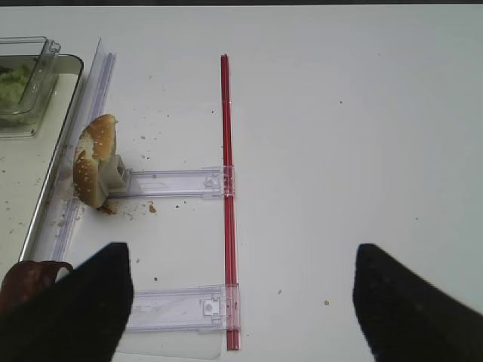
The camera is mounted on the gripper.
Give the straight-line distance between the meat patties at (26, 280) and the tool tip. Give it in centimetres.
22.8 centimetres
